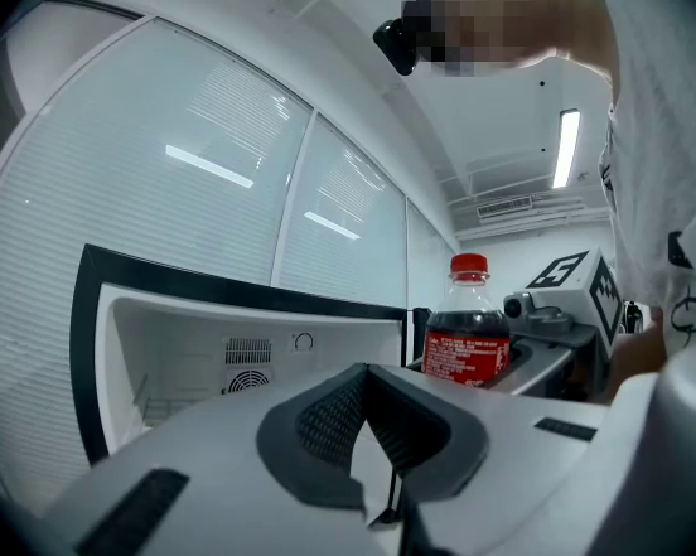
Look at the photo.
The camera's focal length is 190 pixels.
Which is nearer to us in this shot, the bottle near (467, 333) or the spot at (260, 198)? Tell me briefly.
That's the bottle near (467, 333).
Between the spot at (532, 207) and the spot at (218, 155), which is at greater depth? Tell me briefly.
Probably the spot at (532, 207).
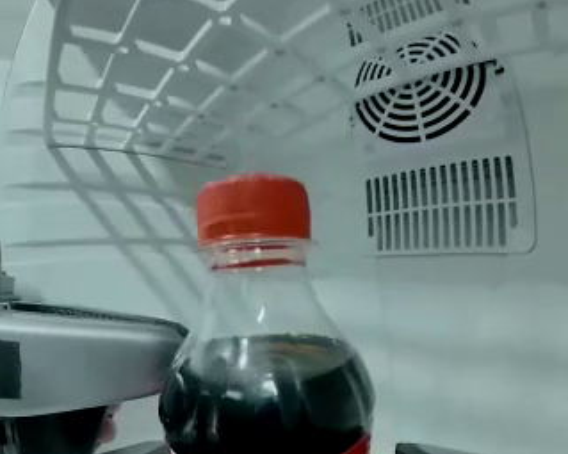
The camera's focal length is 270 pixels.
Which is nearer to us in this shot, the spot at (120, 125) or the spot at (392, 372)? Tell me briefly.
That's the spot at (392, 372).
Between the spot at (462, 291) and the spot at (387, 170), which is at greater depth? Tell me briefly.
Probably the spot at (387, 170).
